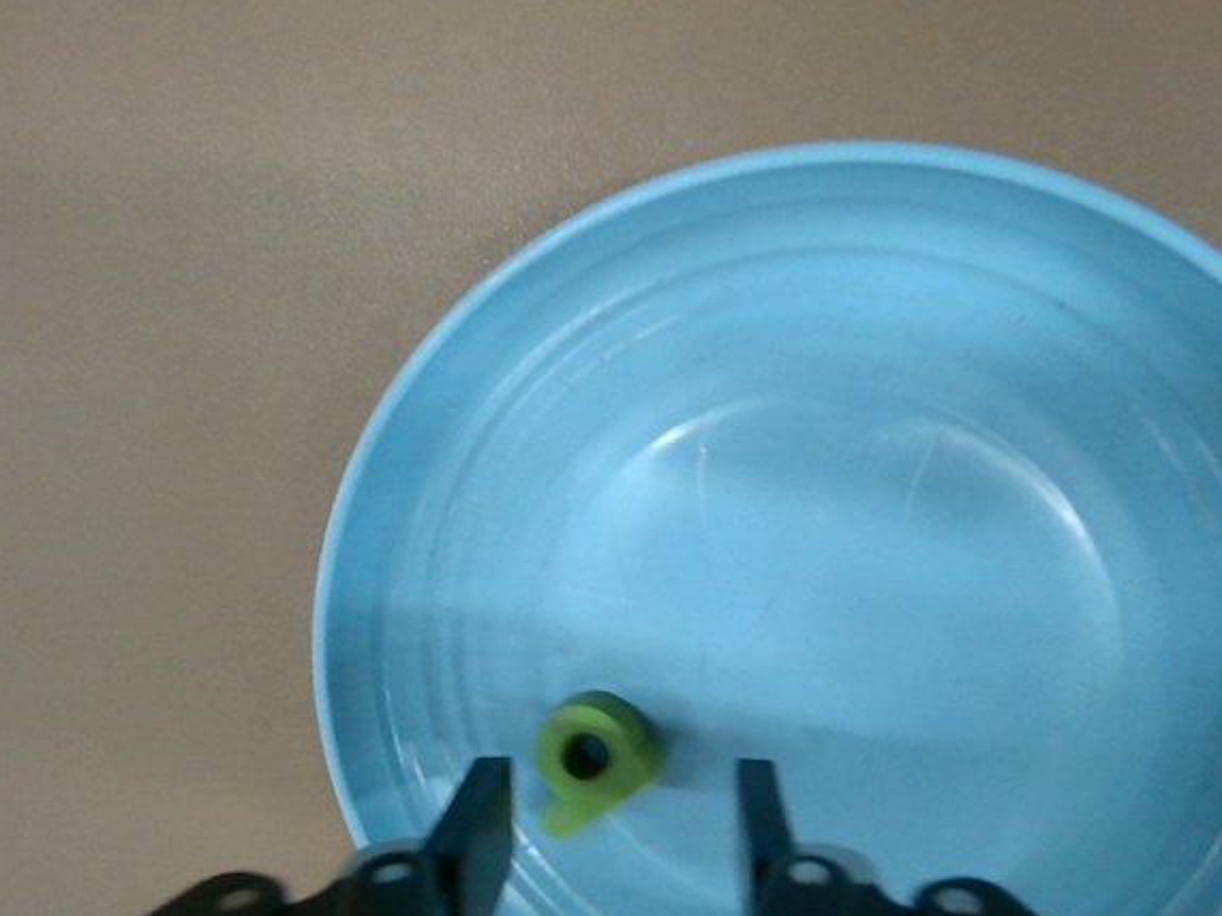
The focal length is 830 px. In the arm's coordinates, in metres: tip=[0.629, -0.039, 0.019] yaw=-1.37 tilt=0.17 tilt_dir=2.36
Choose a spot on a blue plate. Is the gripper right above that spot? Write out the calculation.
Blue plate: pixel (895, 463)
Spot straight below the gripper: (631, 804)
Gap right in the image ≈ 0.053 m
Gap up in the image ≈ 0.072 m
Image right, in the arm's axes = (cos(yaw), sin(yaw)) = (cos(-1.37), sin(-1.37)) = (0.199, -0.980)
Image up, in the arm's axes = (-sin(yaw), cos(yaw)) = (0.980, 0.199)
Move = gap right · image right + gap up · image up = 0.053 · (0.199, -0.980) + 0.072 · (0.980, 0.199) = (0.081, -0.038) m
Target = tip + move = (0.629, -0.039) + (0.081, -0.038) = (0.710, -0.077) m
Distance to move = √(0.081² + (-0.038)²) = 0.089 m
Lined up (within 0.02 m)? 0.089 ≥ 0.02, so no
